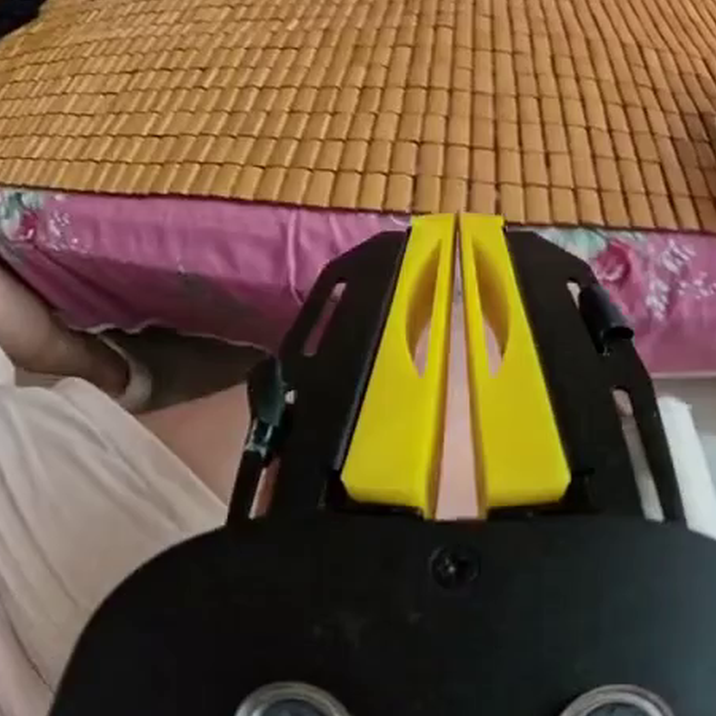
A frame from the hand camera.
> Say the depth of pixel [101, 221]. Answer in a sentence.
Seen from the camera, pixel [101, 221] lies at a depth of 44.3 cm.
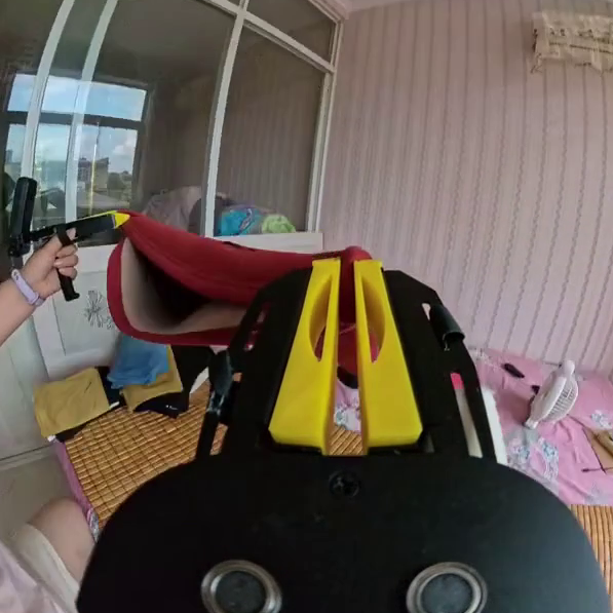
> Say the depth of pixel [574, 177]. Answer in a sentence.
Seen from the camera, pixel [574, 177] lies at a depth of 97.7 cm.
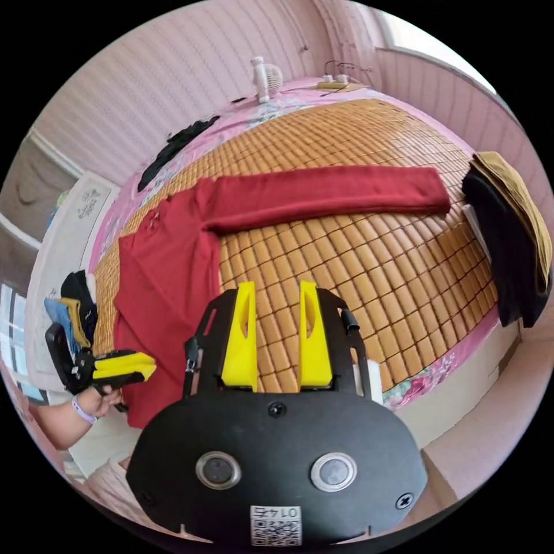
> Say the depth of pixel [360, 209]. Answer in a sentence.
Seen from the camera, pixel [360, 209] lies at a depth of 24.2 cm.
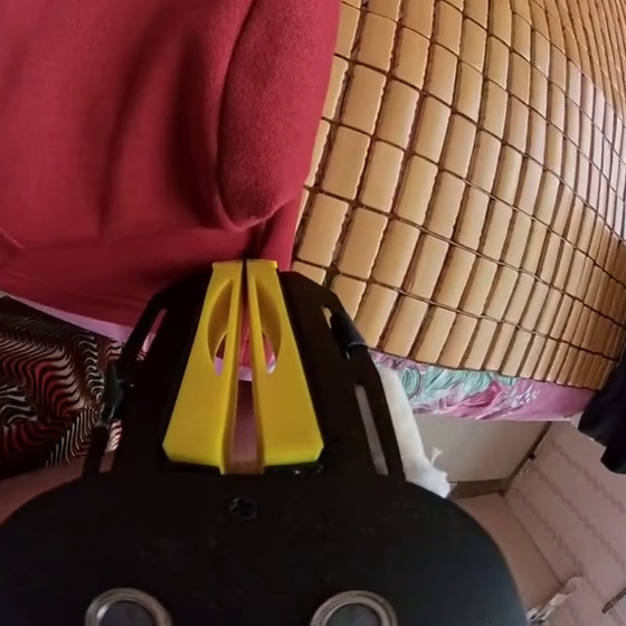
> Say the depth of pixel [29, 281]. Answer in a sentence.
Seen from the camera, pixel [29, 281] lies at a depth of 13.9 cm.
